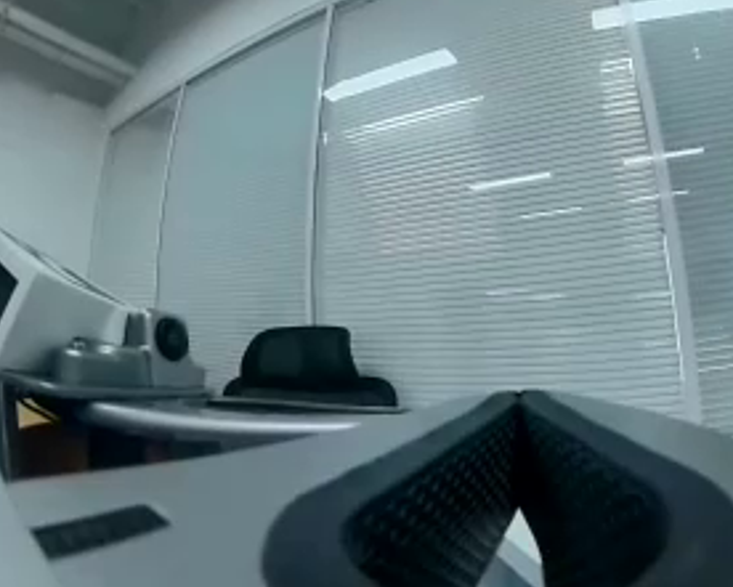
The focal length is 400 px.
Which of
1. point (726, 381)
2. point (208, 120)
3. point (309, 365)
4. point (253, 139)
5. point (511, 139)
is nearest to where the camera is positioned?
point (726, 381)

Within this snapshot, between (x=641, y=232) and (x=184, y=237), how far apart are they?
186.0 centimetres

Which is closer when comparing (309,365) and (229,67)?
(309,365)

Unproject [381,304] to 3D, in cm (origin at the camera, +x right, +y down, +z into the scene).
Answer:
(4.1, 3.1, 121.5)

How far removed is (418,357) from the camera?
113.6 cm

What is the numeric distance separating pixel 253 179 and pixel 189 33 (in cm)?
134.8

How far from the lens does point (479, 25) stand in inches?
40.39

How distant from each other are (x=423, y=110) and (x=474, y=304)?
1.988 feet

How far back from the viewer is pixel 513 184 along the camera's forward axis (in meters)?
0.958

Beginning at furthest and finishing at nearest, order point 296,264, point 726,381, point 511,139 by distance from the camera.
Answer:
point 296,264 > point 511,139 > point 726,381

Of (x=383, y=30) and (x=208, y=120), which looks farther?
(x=208, y=120)

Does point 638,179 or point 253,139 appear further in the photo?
point 253,139

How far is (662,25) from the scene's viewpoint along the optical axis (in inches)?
26.78

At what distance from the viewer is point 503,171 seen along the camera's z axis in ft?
3.207

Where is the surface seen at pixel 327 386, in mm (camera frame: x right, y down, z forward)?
(-109, 253, 1177)

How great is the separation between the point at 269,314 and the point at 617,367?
1.135 metres

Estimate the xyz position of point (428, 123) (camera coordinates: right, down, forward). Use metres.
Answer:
(0.164, -0.501, 1.127)

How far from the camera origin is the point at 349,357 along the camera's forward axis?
1151 millimetres

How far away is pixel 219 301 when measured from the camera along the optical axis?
5.593 ft

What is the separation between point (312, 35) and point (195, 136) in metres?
0.810

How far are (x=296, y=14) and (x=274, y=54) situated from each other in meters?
0.197

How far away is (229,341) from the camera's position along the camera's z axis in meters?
1.652

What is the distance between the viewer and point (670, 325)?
72.8cm
